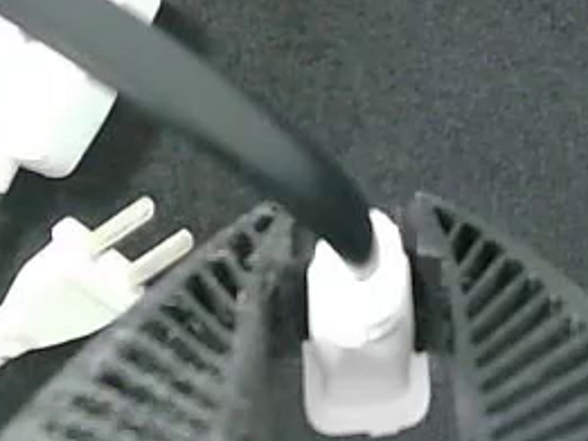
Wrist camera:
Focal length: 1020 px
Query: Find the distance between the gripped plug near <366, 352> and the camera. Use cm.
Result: Around 12.2 cm
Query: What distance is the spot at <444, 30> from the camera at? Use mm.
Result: Around 220 mm
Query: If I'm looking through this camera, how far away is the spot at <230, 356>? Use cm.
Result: Around 10.5 cm
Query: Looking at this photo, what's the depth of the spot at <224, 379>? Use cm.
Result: Around 10.1 cm
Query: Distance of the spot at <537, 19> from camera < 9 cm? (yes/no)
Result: No
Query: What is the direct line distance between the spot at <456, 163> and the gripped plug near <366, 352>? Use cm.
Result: Around 9.6 cm
